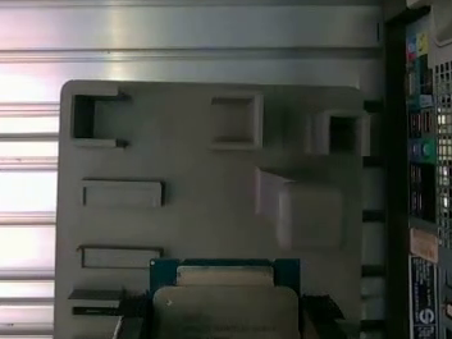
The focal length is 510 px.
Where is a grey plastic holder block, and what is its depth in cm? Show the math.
Location: (177, 192)
Endpoints: (56, 218), (360, 226)
Size in the image = sqrt((360 - 56)^2 + (226 - 218)^2) = 304 px
Physical size ≈ 21.6 cm
Distance = focal length * physical size / size in the image = 510 * 21.6 / 304 = 36.2 cm
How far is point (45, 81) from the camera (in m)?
0.369
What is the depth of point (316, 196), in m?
0.222
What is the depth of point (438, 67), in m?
0.308
